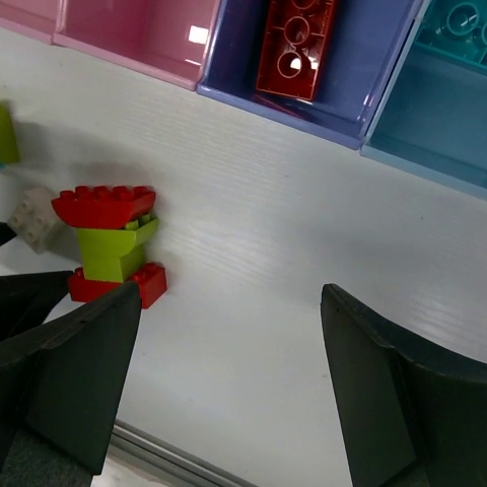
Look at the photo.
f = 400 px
Relative to where the hand is now, is the end pink bin at (157, 38) left or right?
=> left
For the red lego at (297, 32), what's the left/right correction for the gripper?
=> right by 1.3 inches
Tool tip moves 3 inches along its heading. Still short of the end pink bin at (157, 38) afterwards?
=> yes
How much farther forward along the tool axis is the red lego at (297, 32) than the fingertips?
=> 5.1 inches
